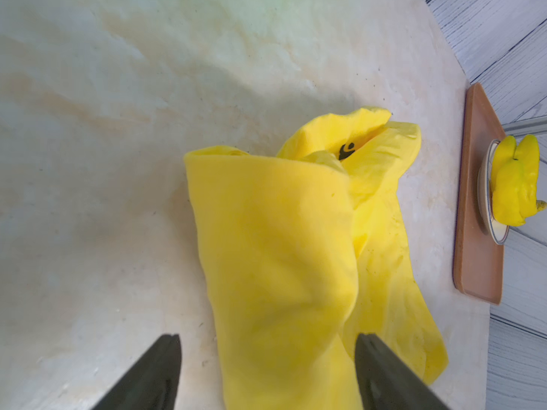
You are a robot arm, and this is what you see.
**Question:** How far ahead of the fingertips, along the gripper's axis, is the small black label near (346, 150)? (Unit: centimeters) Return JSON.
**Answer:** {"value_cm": 15.2}

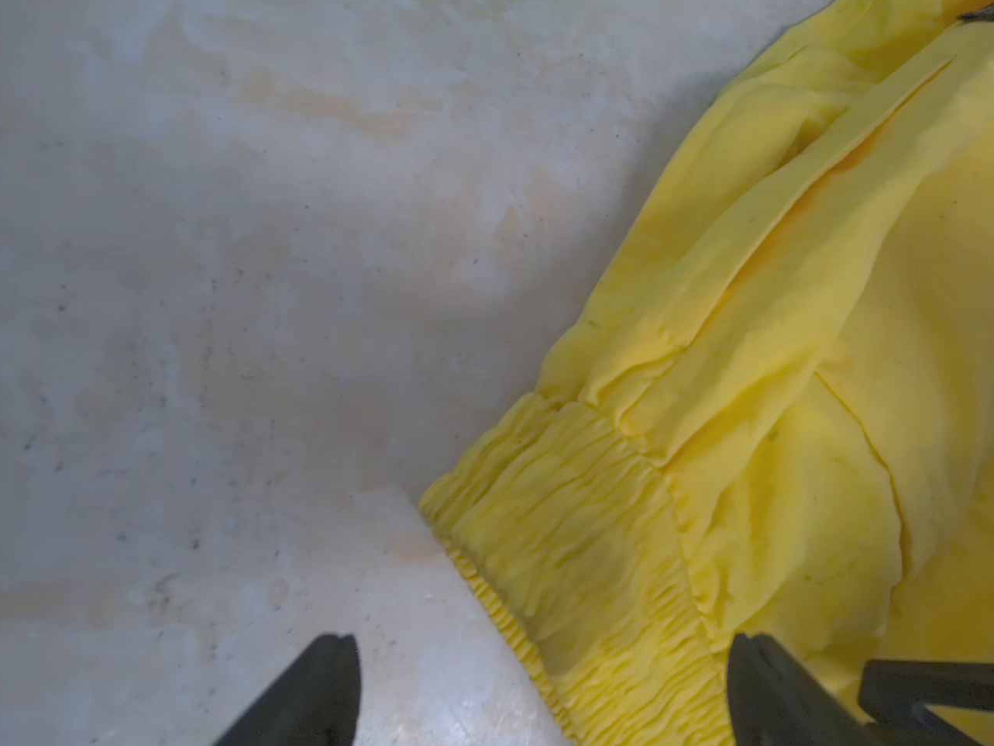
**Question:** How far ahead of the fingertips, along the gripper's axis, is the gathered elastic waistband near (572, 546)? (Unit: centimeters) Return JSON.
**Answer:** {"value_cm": 3.9}

